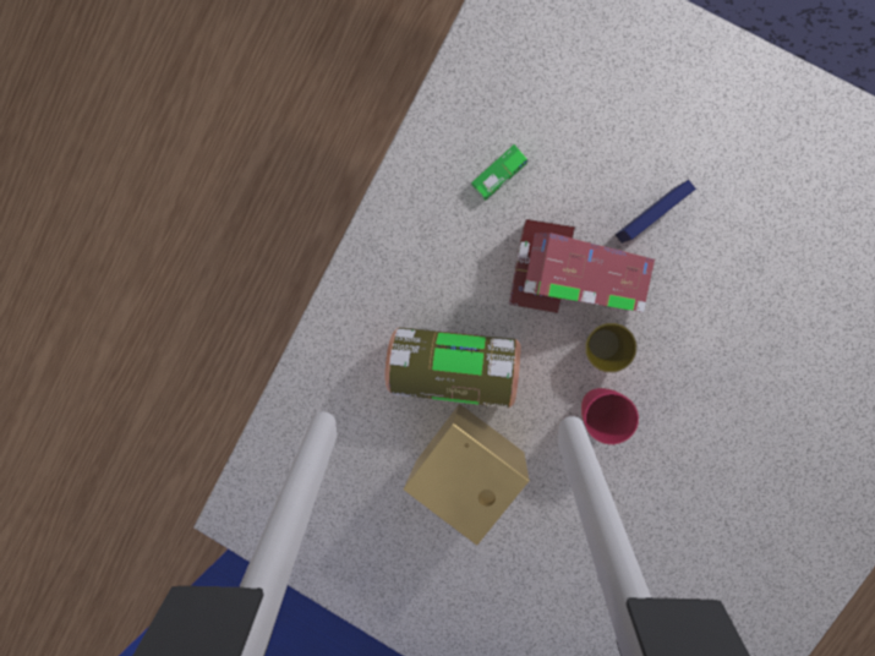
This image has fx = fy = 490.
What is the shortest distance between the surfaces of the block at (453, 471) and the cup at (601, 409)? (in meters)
0.066
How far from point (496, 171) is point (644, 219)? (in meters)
0.143
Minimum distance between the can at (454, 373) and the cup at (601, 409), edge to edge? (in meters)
0.061
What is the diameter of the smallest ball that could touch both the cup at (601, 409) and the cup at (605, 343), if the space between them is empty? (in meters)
0.015
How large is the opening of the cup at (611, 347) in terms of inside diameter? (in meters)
0.043
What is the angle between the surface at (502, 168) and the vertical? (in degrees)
90
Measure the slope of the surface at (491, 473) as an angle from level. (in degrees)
0
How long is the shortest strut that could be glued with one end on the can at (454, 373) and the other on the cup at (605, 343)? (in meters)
0.060
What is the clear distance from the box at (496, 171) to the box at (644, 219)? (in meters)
0.109
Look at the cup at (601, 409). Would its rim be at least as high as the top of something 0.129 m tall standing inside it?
No.
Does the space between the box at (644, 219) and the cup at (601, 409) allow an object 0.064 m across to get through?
Yes.
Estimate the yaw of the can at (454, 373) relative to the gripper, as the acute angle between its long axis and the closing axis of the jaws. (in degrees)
4
